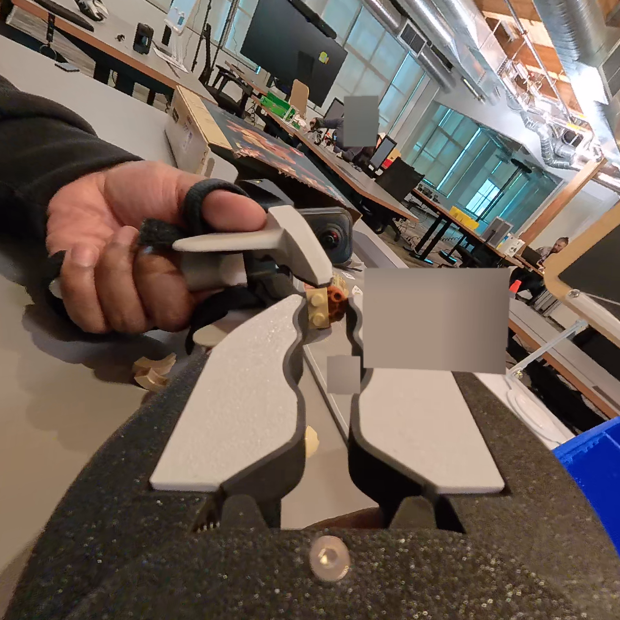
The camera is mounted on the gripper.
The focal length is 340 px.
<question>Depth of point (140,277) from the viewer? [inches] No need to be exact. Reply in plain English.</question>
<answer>Along the camera's viewing axis, point (140,277) is 7 in out.</answer>
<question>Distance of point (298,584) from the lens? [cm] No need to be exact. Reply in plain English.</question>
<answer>The camera is separated from point (298,584) by 5 cm.</answer>
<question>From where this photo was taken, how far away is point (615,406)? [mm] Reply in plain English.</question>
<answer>The distance between the lens and point (615,406) is 1253 mm.</answer>
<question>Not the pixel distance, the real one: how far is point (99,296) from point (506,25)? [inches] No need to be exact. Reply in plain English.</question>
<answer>The Euclidean distance from point (99,296) to point (506,25) measures 266 in.</answer>
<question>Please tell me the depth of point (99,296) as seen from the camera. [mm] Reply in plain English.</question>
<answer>Point (99,296) is at a depth of 180 mm.</answer>
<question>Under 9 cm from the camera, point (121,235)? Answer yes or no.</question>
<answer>no</answer>
